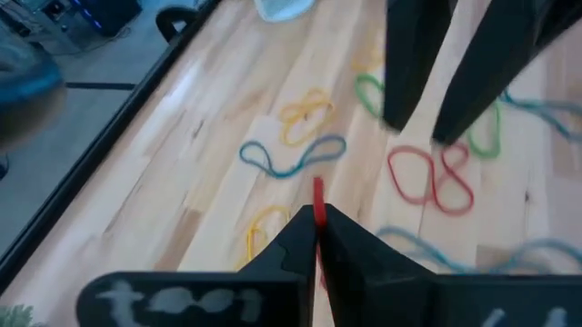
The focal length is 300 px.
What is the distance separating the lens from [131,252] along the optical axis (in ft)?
1.092

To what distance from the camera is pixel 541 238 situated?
0.733 feet

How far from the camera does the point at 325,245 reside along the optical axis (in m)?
0.090

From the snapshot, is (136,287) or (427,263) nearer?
(136,287)

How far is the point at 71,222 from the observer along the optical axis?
38.9 centimetres

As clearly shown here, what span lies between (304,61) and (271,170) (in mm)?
188

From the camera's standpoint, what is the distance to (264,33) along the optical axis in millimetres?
505

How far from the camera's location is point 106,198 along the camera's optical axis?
0.394 m

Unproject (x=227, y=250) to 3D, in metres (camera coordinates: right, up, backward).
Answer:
(-0.066, -0.085, -0.298)

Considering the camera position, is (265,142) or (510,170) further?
(265,142)

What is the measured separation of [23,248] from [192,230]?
243 mm

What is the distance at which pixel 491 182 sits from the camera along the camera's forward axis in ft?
0.845

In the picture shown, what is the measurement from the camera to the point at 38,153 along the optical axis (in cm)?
213.1

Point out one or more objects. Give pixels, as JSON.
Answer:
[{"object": "red band", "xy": [318, 202]}]

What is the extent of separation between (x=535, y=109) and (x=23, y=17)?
151.62 inches

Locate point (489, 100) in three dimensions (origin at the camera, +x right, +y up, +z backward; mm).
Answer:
(57, 19, -84)

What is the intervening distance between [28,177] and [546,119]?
2678 millimetres
